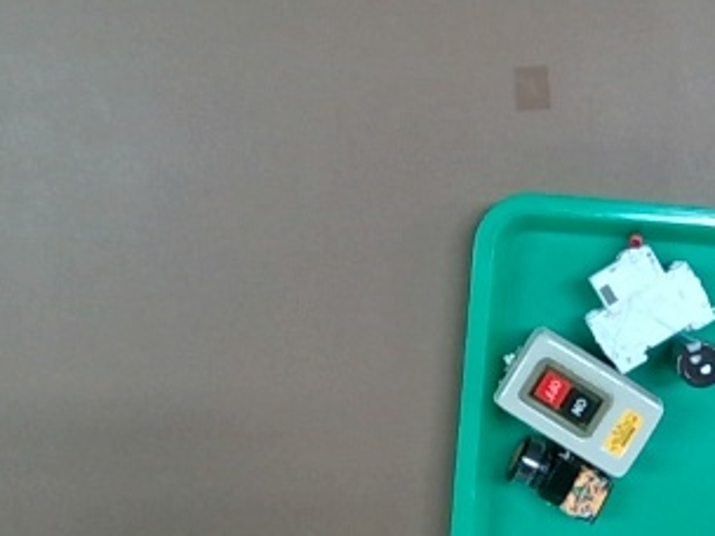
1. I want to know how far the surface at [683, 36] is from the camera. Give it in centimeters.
59.9 cm
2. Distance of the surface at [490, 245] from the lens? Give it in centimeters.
59.3 cm
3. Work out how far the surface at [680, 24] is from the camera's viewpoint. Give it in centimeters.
59.9 cm
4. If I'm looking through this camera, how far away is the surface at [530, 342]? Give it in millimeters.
573 mm
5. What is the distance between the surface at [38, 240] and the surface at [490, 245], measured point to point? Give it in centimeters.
31.1 cm
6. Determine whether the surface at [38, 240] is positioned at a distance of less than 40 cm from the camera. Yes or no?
no
